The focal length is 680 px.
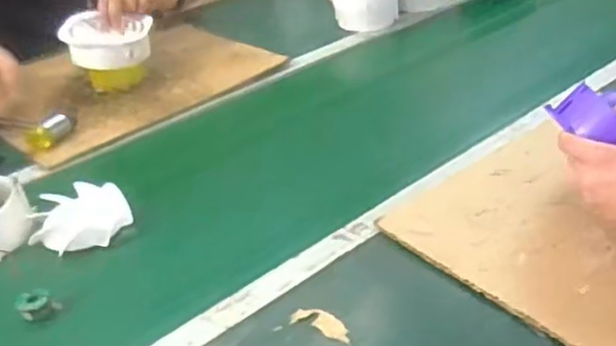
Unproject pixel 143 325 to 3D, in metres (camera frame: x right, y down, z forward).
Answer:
(-0.175, 0.165, 0.730)

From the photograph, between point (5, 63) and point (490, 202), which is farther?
point (5, 63)

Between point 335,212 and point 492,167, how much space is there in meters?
0.206

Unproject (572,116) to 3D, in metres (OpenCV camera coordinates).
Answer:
(0.286, -0.061, 0.721)

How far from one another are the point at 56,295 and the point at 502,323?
1.547 feet

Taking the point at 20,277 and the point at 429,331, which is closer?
the point at 429,331

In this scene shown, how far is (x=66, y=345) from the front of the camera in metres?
0.711

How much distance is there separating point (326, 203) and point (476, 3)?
2.736 ft

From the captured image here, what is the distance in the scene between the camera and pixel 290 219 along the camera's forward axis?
2.778 ft

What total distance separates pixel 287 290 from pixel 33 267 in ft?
0.963

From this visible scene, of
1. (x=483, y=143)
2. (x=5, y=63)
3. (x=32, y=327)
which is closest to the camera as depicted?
(x=32, y=327)

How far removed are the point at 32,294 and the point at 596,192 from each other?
0.598 metres

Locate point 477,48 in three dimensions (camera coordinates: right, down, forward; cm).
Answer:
(33.3, -24.3, 132.8)

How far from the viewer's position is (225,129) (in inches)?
40.07

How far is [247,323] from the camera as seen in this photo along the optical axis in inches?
26.47

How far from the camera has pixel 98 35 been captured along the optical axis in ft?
3.747

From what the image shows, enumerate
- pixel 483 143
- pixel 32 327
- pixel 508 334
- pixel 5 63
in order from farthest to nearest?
1. pixel 5 63
2. pixel 483 143
3. pixel 32 327
4. pixel 508 334

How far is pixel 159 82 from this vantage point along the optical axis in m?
1.193

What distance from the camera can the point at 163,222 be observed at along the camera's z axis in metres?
0.843

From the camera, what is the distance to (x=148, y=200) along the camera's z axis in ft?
2.848

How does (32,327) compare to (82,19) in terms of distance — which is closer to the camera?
(32,327)

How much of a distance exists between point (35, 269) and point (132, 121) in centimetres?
36.0

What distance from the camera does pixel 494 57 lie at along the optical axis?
4.198 feet
